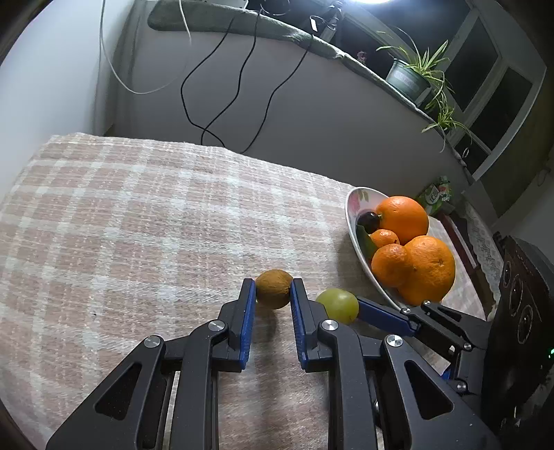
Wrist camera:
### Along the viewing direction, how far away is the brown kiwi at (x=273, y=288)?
121 mm.

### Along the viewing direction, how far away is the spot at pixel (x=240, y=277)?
150 mm.

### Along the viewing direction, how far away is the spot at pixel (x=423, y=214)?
206 mm.

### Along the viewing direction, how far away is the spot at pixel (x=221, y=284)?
141 mm.

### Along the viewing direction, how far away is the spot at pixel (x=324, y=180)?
288 mm.

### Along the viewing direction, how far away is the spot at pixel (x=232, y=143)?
505 mm.

